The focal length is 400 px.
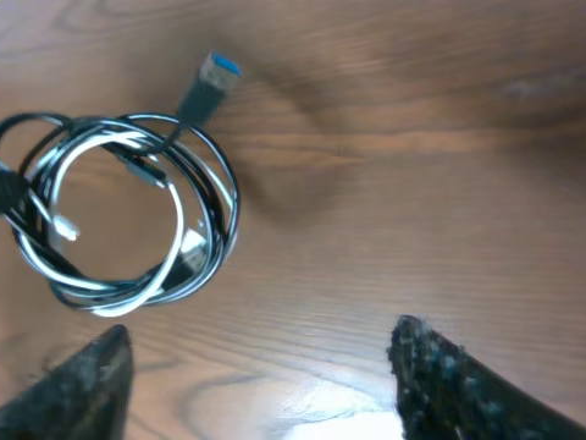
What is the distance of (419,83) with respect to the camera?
319 millimetres

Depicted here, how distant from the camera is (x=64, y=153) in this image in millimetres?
213

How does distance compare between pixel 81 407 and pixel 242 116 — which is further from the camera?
pixel 242 116

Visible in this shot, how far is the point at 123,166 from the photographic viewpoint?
0.436 metres

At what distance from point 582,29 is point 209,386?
391mm

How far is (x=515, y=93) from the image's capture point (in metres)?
0.291

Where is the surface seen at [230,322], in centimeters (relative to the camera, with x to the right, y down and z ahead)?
(-5.7, 9.2, 35.3)

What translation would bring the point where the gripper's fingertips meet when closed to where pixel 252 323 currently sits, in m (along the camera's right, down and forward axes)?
(-0.026, 0.055, 0.250)

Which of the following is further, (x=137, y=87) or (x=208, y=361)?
(x=137, y=87)

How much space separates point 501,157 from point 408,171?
0.201 feet

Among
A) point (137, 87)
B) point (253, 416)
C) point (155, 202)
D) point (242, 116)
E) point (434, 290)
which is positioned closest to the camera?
point (434, 290)

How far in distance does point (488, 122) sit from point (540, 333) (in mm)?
145

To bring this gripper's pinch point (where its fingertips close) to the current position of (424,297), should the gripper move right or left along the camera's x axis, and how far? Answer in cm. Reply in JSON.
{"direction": "right", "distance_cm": 10.3}

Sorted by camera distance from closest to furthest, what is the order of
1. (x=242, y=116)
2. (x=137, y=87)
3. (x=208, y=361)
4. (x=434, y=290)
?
(x=434, y=290)
(x=208, y=361)
(x=242, y=116)
(x=137, y=87)

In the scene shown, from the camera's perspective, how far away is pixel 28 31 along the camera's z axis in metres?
0.564

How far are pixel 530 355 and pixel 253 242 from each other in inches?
8.52

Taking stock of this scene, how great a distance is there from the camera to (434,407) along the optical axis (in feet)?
0.268

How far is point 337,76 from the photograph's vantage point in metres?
0.348

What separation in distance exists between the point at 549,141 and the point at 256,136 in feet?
0.739

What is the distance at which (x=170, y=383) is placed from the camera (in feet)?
1.207

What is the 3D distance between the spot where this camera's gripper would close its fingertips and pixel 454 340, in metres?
0.228

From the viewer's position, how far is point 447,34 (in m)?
0.316

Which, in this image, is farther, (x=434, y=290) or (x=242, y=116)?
(x=242, y=116)

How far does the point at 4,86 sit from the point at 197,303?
1.643 ft

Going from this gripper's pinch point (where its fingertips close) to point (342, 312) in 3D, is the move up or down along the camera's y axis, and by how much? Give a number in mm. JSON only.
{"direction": "down", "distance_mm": 38}

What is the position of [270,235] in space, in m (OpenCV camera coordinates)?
(-0.021, 0.013, 0.350)

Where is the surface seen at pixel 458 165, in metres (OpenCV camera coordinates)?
(0.119, -0.039, 0.299)
